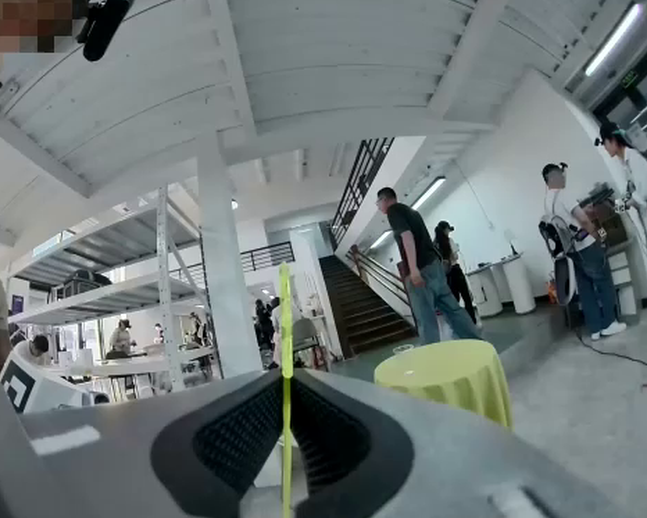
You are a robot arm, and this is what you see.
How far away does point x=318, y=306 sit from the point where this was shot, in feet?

11.1

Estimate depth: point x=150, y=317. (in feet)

18.5

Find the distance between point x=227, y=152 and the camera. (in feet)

5.3

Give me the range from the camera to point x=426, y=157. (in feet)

9.3

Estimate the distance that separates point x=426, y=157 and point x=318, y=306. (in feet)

9.3

